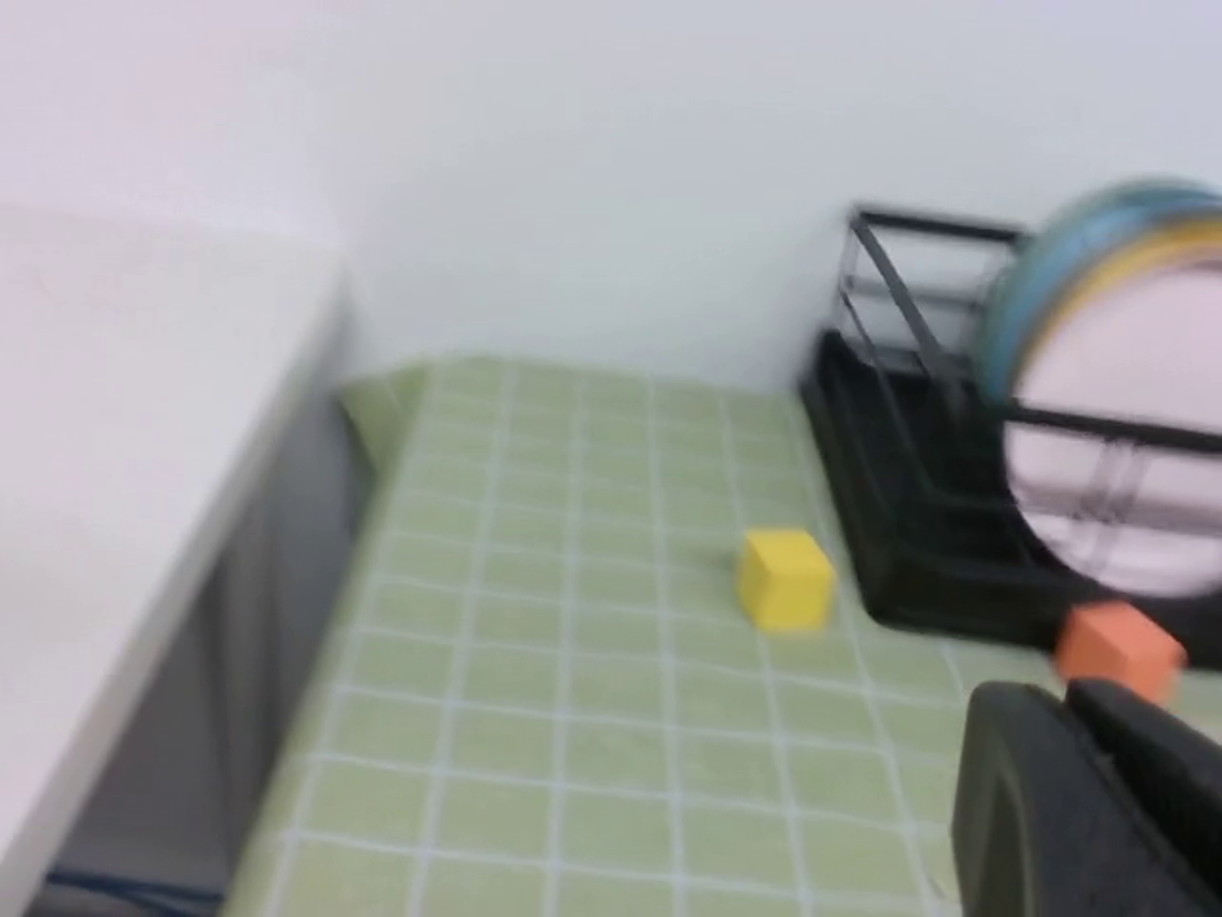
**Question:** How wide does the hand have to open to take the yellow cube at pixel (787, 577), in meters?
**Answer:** 0.05 meters

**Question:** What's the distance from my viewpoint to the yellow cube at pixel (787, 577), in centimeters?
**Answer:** 58 centimeters

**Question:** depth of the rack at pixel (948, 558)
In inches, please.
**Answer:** 24 inches

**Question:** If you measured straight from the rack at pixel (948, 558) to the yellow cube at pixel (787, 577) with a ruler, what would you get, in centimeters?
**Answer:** 9 centimeters

